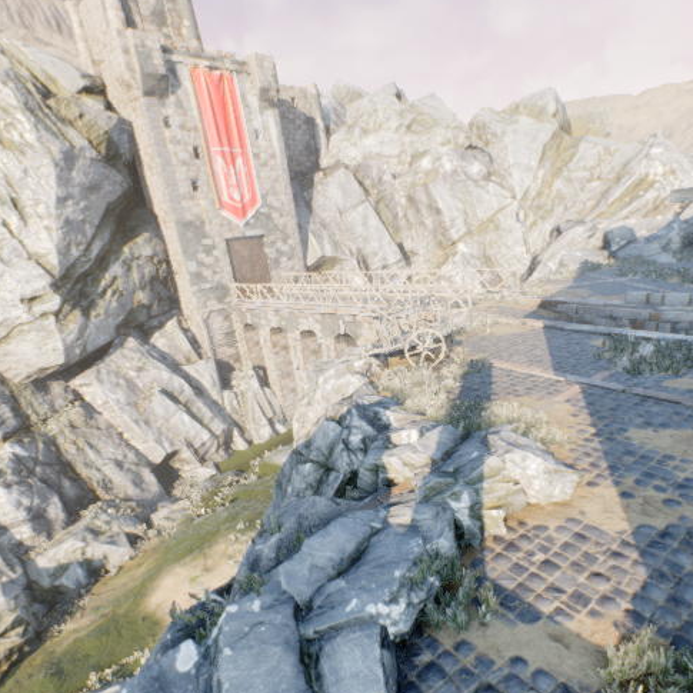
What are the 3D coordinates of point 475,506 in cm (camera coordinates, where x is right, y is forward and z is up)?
(180, 606, -224)

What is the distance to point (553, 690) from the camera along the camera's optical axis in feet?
12.5

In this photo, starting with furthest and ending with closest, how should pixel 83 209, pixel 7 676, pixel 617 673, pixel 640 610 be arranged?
pixel 83 209 → pixel 7 676 → pixel 640 610 → pixel 617 673

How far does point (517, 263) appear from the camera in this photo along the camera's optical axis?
115ft

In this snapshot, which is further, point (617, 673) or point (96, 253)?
point (96, 253)

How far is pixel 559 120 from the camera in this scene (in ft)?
125

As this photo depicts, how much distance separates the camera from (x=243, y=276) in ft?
106

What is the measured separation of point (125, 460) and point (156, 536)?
5552 mm

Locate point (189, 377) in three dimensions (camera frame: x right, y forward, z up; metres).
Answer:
(-9.51, 28.99, -2.07)

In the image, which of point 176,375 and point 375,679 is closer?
point 375,679

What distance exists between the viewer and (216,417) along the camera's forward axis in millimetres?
28009

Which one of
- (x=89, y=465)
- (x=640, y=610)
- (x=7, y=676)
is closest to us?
(x=640, y=610)

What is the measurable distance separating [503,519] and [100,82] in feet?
110

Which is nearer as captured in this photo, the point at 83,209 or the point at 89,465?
the point at 89,465

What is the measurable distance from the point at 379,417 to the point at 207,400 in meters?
20.8

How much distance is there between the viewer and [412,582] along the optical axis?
495 cm

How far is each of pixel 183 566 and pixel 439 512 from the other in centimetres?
1496

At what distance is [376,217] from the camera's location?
37919 mm

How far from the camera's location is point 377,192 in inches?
1545

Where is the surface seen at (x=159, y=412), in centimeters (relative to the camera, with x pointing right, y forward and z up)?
(-1025, 2616, -377)

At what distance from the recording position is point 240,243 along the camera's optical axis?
31951 millimetres

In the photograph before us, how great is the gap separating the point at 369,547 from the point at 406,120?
41.2 metres

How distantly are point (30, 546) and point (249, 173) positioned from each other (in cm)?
2401
